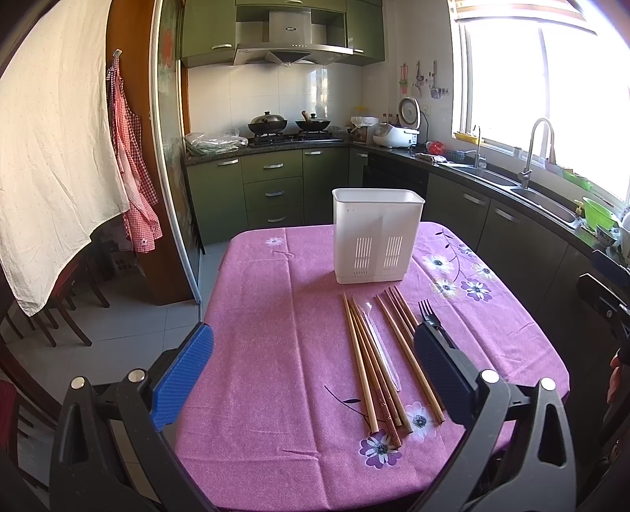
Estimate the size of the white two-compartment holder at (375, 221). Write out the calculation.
Actual span ≈ 16.3 cm
Edge pixels: (378, 189), (379, 281)
Apparent span = √((379 - 378)² + (281 - 189)²) = 92 px
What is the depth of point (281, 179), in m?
1.784
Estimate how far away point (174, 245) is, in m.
1.153
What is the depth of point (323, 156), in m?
1.794
